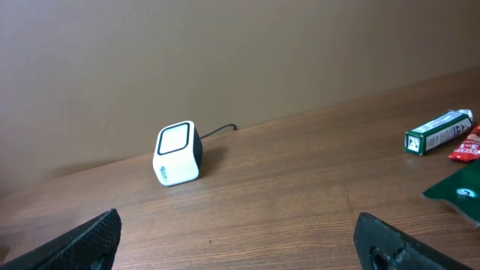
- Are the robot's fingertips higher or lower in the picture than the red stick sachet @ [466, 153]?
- The robot's fingertips are lower in the picture.
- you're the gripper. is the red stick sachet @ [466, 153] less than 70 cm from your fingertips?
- Yep
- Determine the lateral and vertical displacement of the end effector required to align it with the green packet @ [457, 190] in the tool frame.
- The sideways and vertical offset from the gripper's axis to the green packet @ [457, 190] is 24.5 cm right and 9.9 cm down.
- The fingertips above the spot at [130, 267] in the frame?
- Yep.
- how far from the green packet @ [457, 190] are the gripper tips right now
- 30.4 cm from the fingertips.
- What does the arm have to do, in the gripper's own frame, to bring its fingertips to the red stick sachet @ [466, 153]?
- You'd move 29.6 cm right, 8.2 cm down and 20.6 cm forward.
